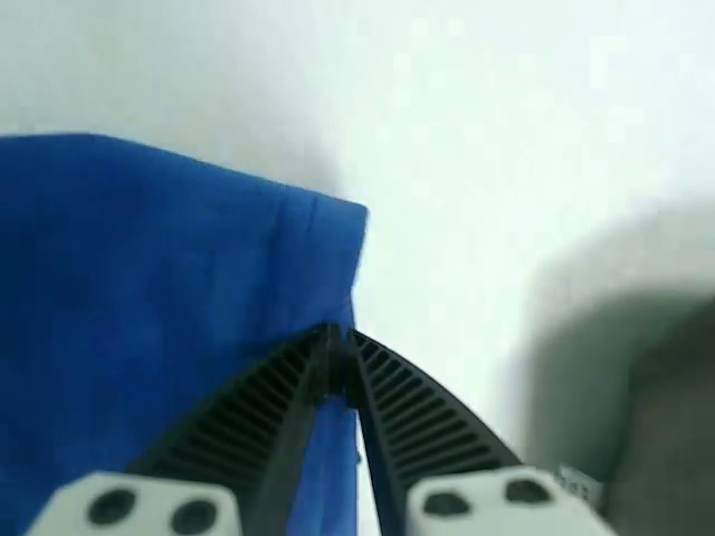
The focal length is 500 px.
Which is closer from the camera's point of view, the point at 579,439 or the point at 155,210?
the point at 155,210

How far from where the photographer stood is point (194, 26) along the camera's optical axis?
0.436 feet

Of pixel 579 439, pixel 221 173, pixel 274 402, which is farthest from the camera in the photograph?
pixel 579 439

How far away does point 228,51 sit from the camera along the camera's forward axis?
0.134m

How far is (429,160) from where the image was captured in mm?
142

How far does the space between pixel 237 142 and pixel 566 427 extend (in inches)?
5.23

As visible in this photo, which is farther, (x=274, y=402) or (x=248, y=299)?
(x=248, y=299)

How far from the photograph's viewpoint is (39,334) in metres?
0.137

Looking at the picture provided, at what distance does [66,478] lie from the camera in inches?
5.81

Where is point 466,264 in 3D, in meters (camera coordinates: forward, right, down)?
(0.149, 0.029, -0.001)

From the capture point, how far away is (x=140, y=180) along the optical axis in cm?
13.1

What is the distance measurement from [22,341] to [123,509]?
0.089 meters

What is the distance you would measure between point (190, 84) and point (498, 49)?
8.3 cm

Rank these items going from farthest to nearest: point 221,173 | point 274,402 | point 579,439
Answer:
1. point 579,439
2. point 221,173
3. point 274,402

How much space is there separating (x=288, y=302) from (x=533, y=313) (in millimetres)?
73

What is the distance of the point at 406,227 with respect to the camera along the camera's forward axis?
0.478ft

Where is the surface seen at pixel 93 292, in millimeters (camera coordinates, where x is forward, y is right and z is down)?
(136, -74, 6)

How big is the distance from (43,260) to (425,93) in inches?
4.37

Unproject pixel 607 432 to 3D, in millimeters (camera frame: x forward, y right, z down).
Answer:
(162, 76, 53)

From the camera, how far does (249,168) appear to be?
0.141 m

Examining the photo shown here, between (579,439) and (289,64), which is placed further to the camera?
(579,439)

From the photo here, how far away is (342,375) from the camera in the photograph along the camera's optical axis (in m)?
0.127

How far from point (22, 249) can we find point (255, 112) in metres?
0.070
